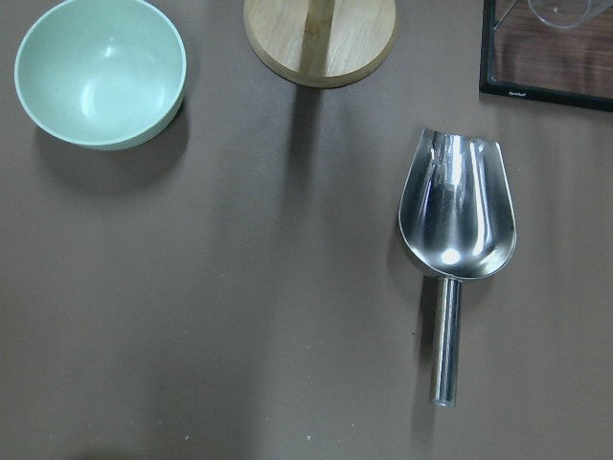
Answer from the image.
Camera-to-surface at (220,195) range? [millimetres] Answer: 395 mm.
i need the depth for the metal scoop @ (456,216)
[millimetres] Answer: 379 mm.
Find the depth of the surface at (230,56). [millimetres] Answer: 423 mm.
Is the surface at (132,15) less than 900 mm away from where the picture was taken? Return a boolean. Answer: True
Determine the distance from the surface at (205,131) to the metal scoop @ (456,216). [millimetres] Answer: 236 mm.
Depth of the surface at (164,135) from the viewer? [millimetres] Answer: 404 mm.
